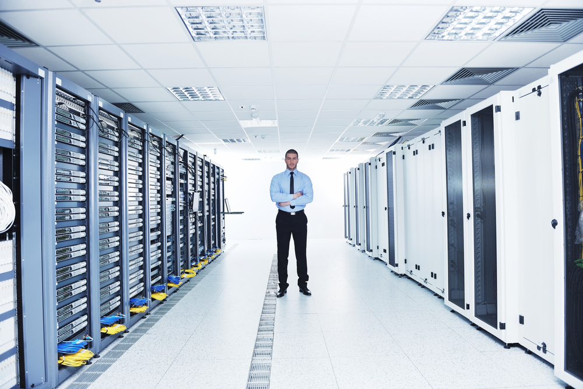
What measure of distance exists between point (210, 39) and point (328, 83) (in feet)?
5.31

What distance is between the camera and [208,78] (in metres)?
3.75

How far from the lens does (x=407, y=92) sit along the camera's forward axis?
4.47m

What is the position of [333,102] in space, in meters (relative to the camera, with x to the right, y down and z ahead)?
(0.64, -1.40, 4.73)

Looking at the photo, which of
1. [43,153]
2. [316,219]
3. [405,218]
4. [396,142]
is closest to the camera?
[43,153]

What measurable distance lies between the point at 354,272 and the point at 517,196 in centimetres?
302

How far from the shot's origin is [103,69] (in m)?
3.47

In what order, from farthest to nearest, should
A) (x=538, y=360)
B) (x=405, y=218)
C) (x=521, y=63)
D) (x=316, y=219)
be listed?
(x=316, y=219) → (x=405, y=218) → (x=521, y=63) → (x=538, y=360)

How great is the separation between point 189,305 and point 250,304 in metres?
0.67

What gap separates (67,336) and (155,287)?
1.35 metres

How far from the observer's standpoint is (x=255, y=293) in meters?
3.87

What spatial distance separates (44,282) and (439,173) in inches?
136

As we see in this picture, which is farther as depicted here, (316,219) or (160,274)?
(316,219)

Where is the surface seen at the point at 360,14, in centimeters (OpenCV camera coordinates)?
(55, -143, 247)

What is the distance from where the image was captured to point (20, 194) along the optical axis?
1656 millimetres

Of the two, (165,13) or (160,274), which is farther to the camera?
(160,274)

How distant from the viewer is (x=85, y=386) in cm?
187

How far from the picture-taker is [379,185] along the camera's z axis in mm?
5418

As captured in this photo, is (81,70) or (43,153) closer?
(43,153)

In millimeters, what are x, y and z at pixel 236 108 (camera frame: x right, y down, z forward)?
(-871, -1379, 4965)

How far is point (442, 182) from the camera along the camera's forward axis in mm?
3180

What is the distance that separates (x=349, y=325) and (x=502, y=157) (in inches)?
72.1

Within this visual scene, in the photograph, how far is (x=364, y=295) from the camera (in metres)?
3.64
